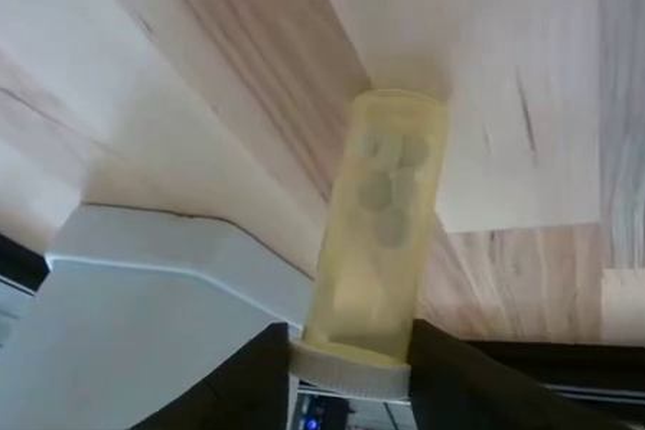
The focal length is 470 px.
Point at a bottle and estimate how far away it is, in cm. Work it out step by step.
Position in the image: (380, 225)
Edge pixels: (344, 395), (392, 90)
Size in pixels = √((392 − 344)² + (395 − 90)²) = 309 px
True size ≈ 6.8 cm
Depth = focal length × true size / size in pixels = 470 × 6.8 / 309 = 10.3 cm
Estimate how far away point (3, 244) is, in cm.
25.4
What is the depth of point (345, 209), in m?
0.10
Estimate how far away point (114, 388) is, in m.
0.16
